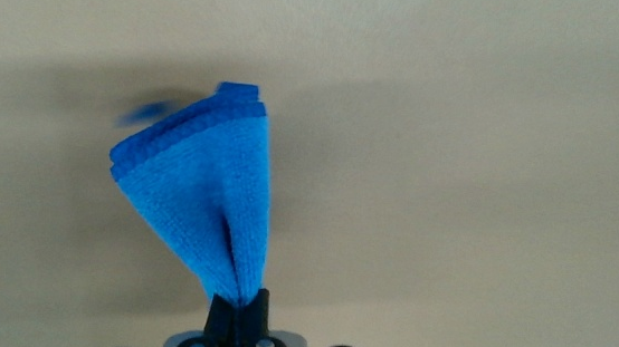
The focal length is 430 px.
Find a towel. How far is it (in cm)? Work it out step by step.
Pixel: (191, 172)
Edge pixels: (174, 113), (264, 268)
Span in the image = √((264 - 174)² + (268 - 113)²) = 179 px
Actual span ≈ 6.7 cm
Depth = focal length × actual span / span in the image = 430 × 6.7 / 179 = 16.1 cm
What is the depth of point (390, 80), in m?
0.26
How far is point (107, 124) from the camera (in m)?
0.26
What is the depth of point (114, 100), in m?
0.25
